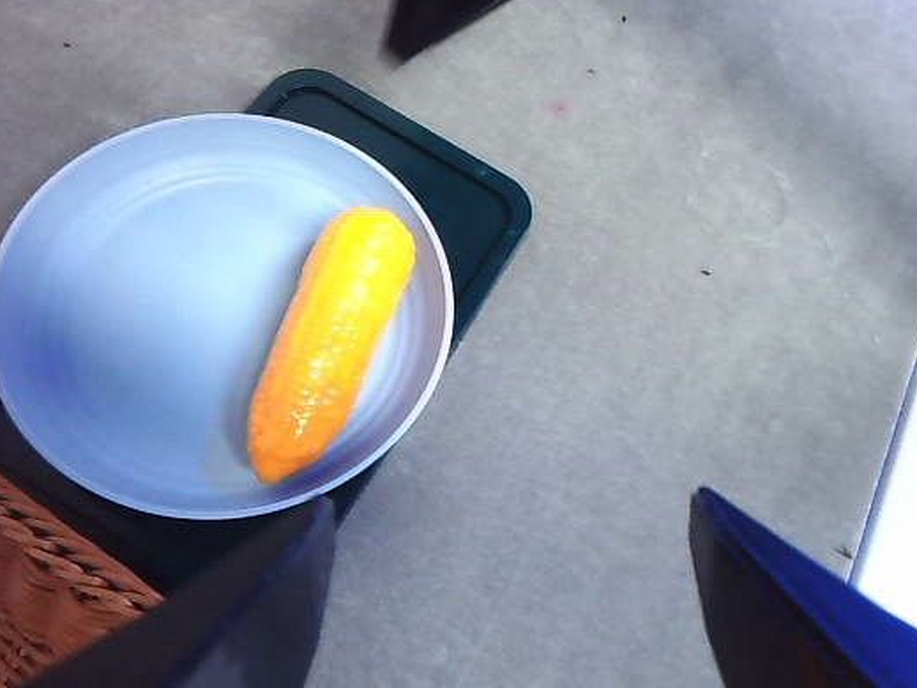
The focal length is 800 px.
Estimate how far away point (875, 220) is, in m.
0.503
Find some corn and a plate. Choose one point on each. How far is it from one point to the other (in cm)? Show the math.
Corn: at (329, 338), depth ~ 36.1 cm
Plate: at (113, 301), depth ~ 38.7 cm
Difference in the image plane ~ 11.0 cm
Depth difference = 38.7 - 36.1 = 2.6 cm
Total distance = sqrt(difference in the image plane**2 + depth difference**2) = sqrt(11.0**2 + 2.6**2) = 11.3 cm
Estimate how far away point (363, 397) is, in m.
0.387
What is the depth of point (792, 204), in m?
0.497
